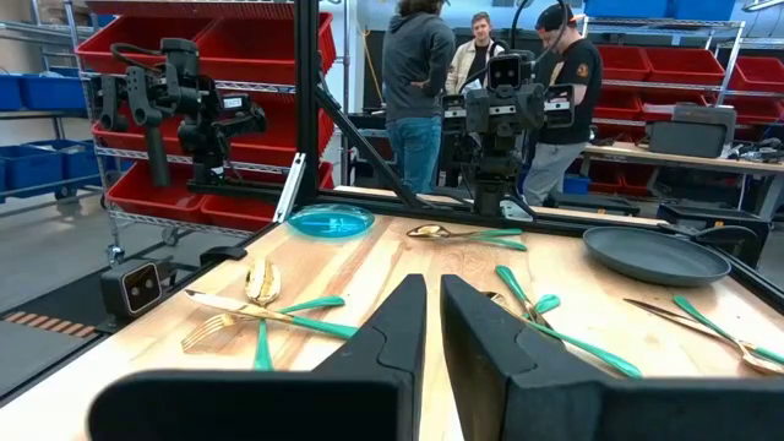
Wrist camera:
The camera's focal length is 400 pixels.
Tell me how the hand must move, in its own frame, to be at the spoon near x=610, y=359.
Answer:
right by 0.194 metres, down by 0.197 metres and forward by 0.209 metres
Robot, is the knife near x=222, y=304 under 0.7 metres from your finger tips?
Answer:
yes
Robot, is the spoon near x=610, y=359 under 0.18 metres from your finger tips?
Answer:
no
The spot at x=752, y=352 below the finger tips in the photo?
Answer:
yes
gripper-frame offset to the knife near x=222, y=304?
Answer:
left by 0.193 metres, down by 0.171 metres and forward by 0.265 metres
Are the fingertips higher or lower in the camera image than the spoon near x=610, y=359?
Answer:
higher
